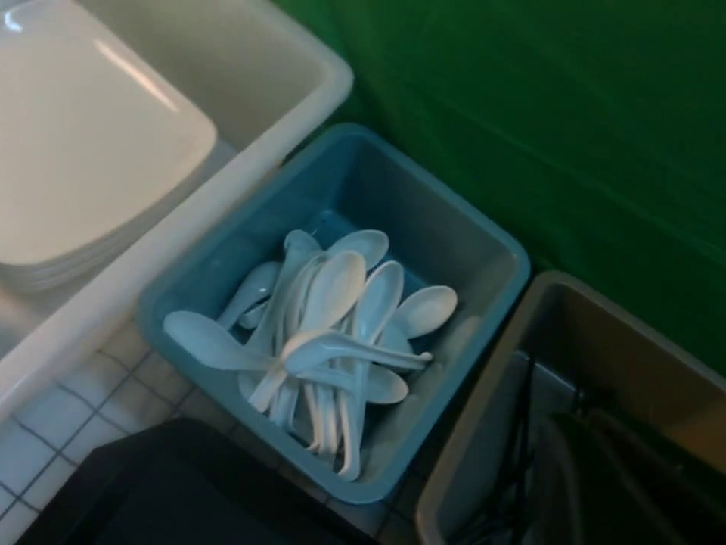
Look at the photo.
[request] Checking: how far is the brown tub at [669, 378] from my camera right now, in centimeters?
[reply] 63.8 cm
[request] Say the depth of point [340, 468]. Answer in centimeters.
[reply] 51.4 cm
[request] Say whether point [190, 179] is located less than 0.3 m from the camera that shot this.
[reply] no
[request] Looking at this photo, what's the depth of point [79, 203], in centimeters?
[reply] 56.9 cm
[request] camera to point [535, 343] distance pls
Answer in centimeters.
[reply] 68.6 cm
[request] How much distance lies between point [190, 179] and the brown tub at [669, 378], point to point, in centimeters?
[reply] 46.9 cm
